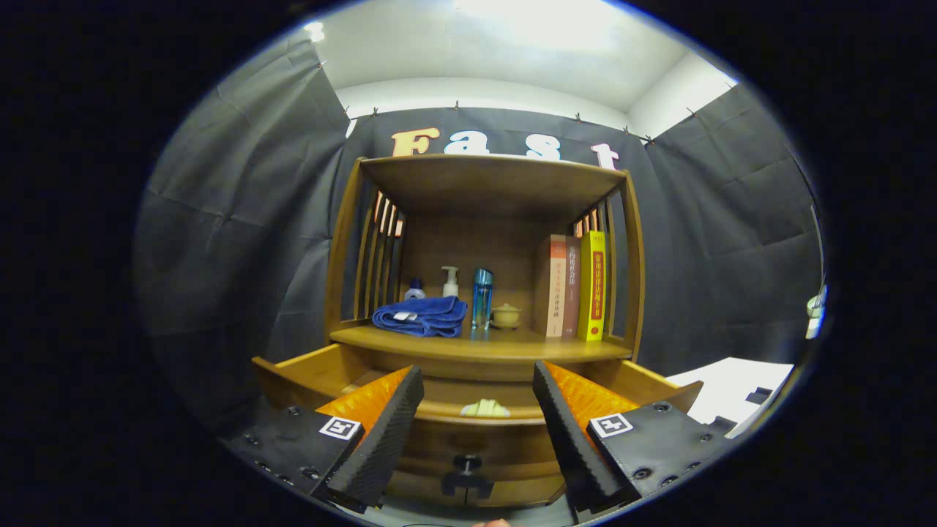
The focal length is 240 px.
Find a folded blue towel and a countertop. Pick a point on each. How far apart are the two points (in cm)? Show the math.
Folded blue towel: pixel (421, 315), depth: about 52.1 cm
Countertop: pixel (512, 345), depth: about 46.8 cm
Offset across the image: about 20.7 cm
Depth offset = 52.1 - 46.8 = 5.3 cm
Distance = sqrt(offset across the image^2 + depth offset^2) = sqrt(20.7^2 + 5.3^2) = 21.4 cm
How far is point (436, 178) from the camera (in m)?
0.522
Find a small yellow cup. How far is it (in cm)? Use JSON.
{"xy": [506, 315], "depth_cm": 68.4}
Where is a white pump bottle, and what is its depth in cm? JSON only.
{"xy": [451, 280], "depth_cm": 75.8}
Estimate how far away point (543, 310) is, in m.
0.630
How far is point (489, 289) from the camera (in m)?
0.734
